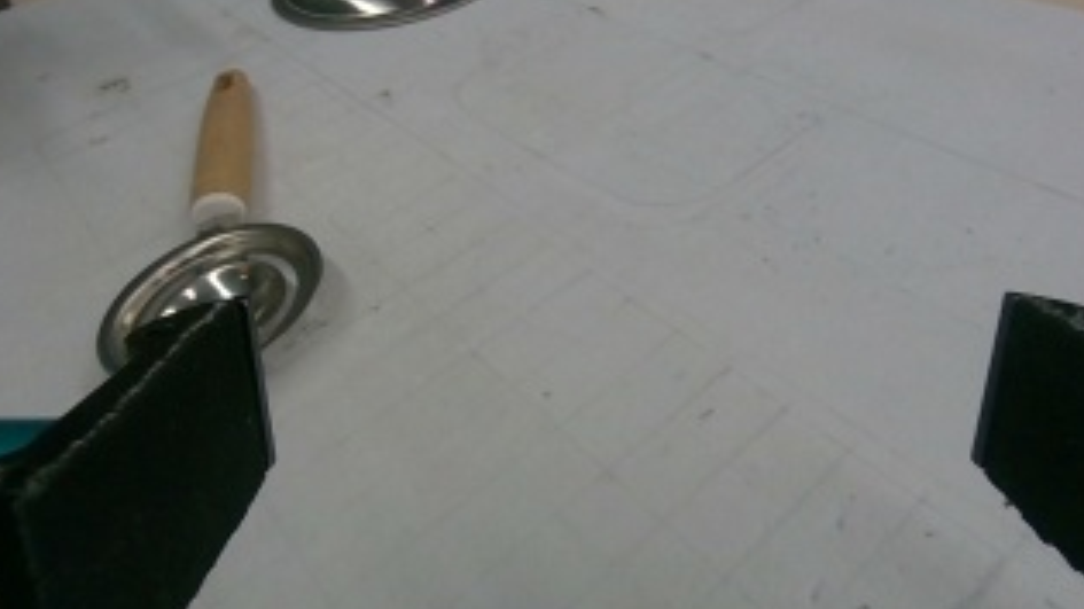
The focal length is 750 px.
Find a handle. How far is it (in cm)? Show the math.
Pixel: (228, 129)
Edge pixels: (196, 148), (251, 154)
Apparent span = √((251 − 196)² + (154 − 148)²) = 55 px
Physical span ≈ 2.2 cm
Distance = focal length × physical span ÷ apparent span = 750 × 2.2 ÷ 55 = 30.0 cm
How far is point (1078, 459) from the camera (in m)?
0.08
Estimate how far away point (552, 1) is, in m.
0.40
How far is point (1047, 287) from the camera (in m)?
0.22
